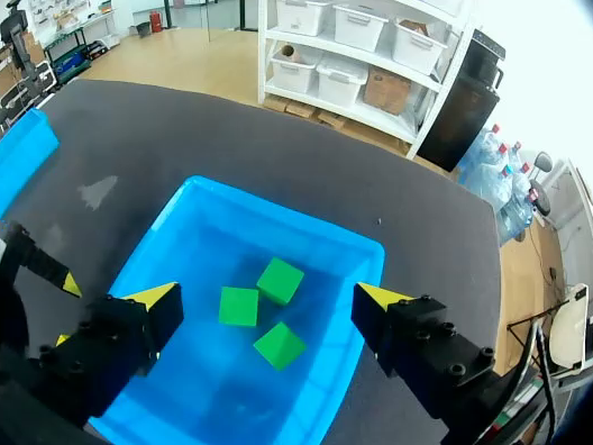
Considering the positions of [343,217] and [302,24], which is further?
[302,24]

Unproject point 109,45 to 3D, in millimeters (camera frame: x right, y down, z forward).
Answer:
(-2963, -2807, 2074)

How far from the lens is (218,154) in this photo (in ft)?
0.964

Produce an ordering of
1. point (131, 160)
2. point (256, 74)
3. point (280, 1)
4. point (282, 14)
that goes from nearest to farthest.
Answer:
point (131, 160) < point (280, 1) < point (282, 14) < point (256, 74)

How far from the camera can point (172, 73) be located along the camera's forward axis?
1.692m

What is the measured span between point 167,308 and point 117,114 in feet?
1.449

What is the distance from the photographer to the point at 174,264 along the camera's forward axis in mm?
201

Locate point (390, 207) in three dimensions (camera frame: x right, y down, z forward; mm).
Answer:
(118, -17, 282)

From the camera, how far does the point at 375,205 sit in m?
0.282

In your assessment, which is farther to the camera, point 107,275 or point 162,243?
point 107,275

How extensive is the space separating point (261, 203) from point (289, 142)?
0.172 m

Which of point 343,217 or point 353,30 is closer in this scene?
point 343,217

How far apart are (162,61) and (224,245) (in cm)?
274.8

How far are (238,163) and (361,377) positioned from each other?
0.281 m

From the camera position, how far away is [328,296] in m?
0.216

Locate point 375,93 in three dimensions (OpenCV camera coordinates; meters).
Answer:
(0.524, -0.806, 1.299)

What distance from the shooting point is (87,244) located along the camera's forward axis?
0.205 meters

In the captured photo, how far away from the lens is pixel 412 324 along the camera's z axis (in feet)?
0.225

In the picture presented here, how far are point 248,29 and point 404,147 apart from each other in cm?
270.3

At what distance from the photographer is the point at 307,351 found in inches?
7.43

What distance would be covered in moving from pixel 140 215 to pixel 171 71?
230.3 cm

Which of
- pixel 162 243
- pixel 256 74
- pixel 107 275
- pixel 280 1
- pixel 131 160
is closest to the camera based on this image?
pixel 162 243

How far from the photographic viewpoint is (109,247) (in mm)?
210
